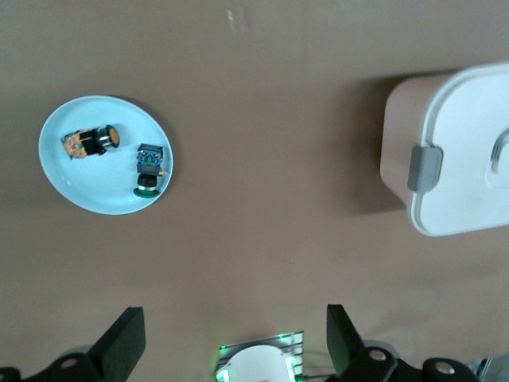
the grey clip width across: 4 centimeters
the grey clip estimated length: 6 centimeters
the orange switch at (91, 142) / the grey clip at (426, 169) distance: 45 centimeters
